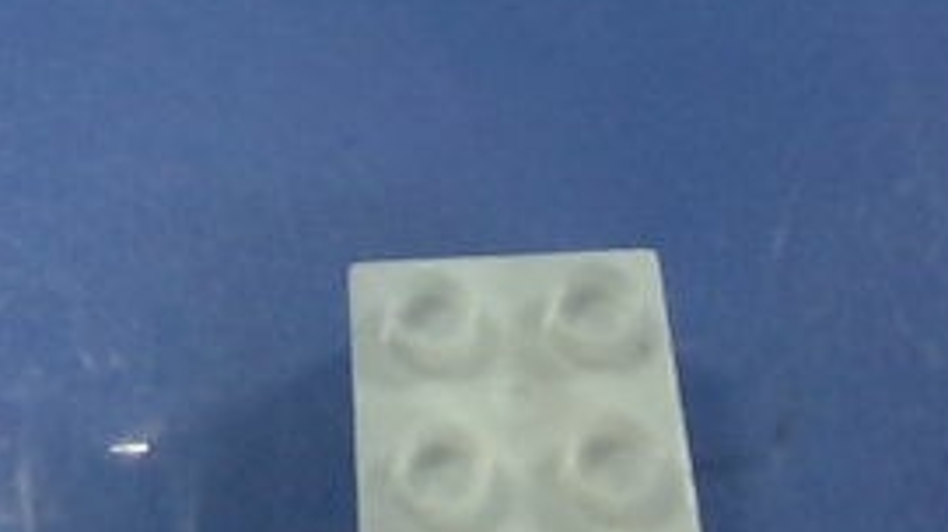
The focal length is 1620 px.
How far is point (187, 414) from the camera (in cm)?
18.0
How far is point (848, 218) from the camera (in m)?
0.193
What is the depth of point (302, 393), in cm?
18.1
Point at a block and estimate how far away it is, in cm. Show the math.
Location: (519, 432)
Opposite edges: (354, 421), (679, 407)
Span in the image = √((679 − 354)² + (421 − 407)²) = 325 px
Physical span ≈ 3.2 cm
Distance from the camera = focal length × physical span / span in the image = 1620 × 3.2 / 325 = 16.0 cm
